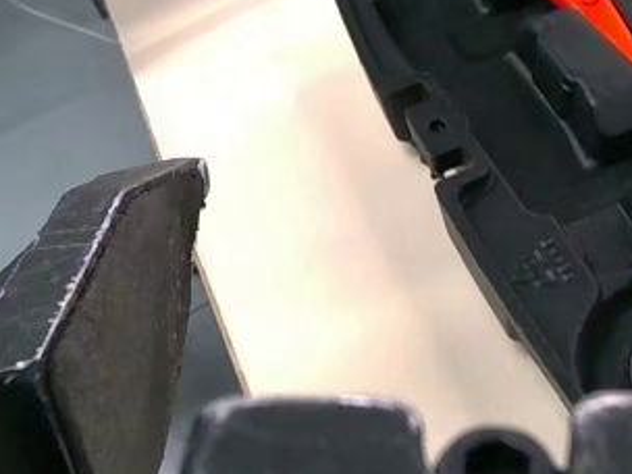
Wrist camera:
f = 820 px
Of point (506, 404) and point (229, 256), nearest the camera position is point (506, 404).
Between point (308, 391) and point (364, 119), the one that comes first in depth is point (308, 391).
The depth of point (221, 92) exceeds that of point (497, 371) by 7 cm.
